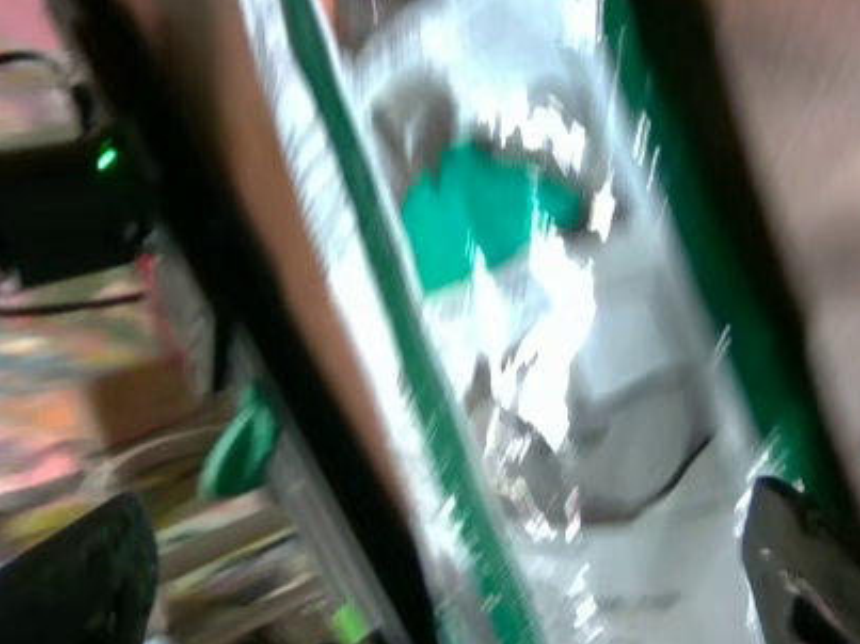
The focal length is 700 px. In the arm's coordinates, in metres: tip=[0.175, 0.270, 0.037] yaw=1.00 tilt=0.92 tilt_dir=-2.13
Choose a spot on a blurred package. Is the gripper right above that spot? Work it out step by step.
Blurred package: at (583, 318)
Going straight down, the gripper lands at: (598, 456)
Offset right in the picture ≈ -0.007 m
Offset up in the picture ≈ 0.022 m
Picture right, in the arm's axes = (cos(yaw), sin(yaw)) = (cos(1.00), sin(1.00)) = (0.540, 0.841)
Picture up, in the arm's axes = (-sin(yaw), cos(yaw)) = (-0.841, 0.540)
Move = offset right × picture right + offset up × picture up = -0.007 × (0.540, 0.841) + 0.022 × (-0.841, 0.540) = (-0.022, 0.006) m
Target = tip + move = (0.175, 0.270) + (-0.022, 0.006) = (0.153, 0.276) m
Distance to move = √((-0.022)² + 0.006²) = 0.023 m
Lined up (within 0.02 m)? 0.023 ≥ 0.02, so no
